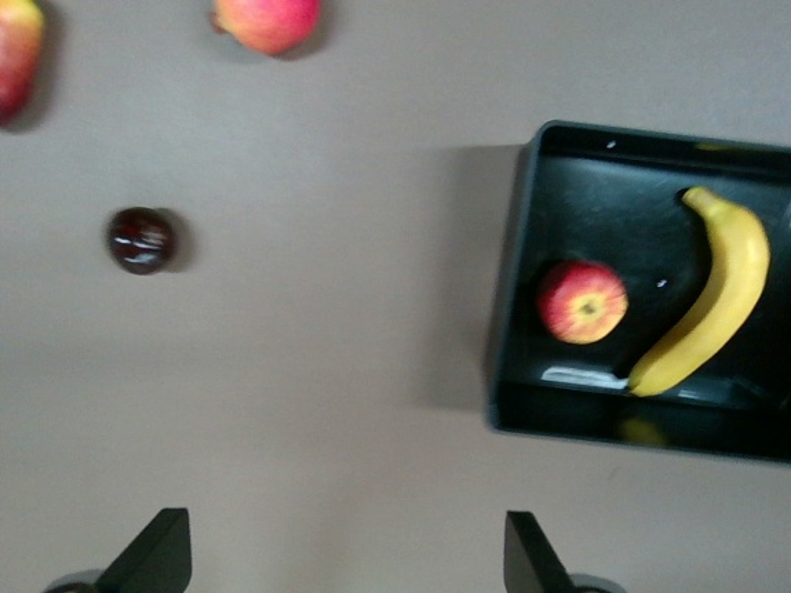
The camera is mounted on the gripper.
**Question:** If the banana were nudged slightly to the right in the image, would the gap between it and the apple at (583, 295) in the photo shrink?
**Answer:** no

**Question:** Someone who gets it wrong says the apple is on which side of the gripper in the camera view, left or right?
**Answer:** left

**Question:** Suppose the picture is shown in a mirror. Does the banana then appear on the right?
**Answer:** no

